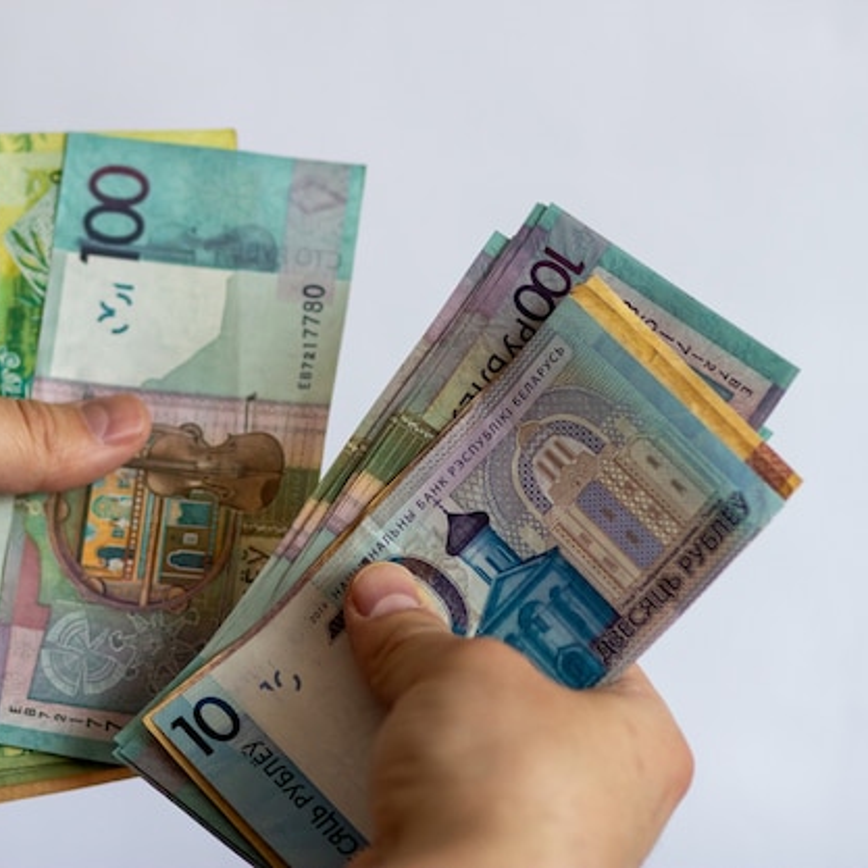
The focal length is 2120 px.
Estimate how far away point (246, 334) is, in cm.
50.9
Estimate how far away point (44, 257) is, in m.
0.511
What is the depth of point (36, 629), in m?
0.513
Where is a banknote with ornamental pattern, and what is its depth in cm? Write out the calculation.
Location: (217, 402)
Opposite edges: (73, 752), (248, 152)
Size in pixels = √((248 - 73)² + (752 - 152)²) = 625 px
Real size ≈ 15.0 cm
Depth = focal length × real size / size in pixels = 2120 × 15.0 / 625 = 50.9 cm
